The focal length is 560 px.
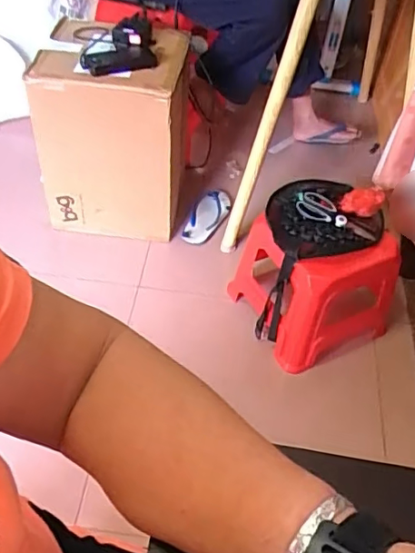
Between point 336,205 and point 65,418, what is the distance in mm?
1029

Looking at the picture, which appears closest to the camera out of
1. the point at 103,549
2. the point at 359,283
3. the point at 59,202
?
the point at 103,549

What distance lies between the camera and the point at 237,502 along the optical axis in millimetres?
278

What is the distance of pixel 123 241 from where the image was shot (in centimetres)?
163.1

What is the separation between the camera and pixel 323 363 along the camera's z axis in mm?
1299

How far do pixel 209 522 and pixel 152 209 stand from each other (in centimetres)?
129.1

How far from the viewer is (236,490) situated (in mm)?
281

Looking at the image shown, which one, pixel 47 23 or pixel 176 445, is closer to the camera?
pixel 176 445

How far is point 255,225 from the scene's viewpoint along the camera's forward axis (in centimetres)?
132.8

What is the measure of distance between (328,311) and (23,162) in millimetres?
1259

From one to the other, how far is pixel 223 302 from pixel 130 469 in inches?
45.60

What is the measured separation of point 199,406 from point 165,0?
1489mm

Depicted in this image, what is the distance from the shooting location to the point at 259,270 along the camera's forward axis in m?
1.486

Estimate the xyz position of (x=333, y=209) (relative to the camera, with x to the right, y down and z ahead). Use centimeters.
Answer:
(28.4, -15.1, 125.9)

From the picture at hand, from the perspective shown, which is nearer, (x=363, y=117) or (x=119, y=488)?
(x=119, y=488)

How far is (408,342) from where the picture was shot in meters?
1.367

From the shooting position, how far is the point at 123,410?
1.031ft

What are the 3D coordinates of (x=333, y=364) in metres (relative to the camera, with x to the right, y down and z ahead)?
(0.293, 0.205, 1.298)

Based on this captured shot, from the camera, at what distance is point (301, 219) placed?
4.126ft

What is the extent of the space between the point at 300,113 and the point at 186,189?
0.461 meters

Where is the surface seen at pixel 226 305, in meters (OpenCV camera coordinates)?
(0.050, 0.076, 1.459)

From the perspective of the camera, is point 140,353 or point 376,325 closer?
point 140,353

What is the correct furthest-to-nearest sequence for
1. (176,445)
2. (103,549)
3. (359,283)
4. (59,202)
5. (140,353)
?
(59,202), (359,283), (103,549), (140,353), (176,445)
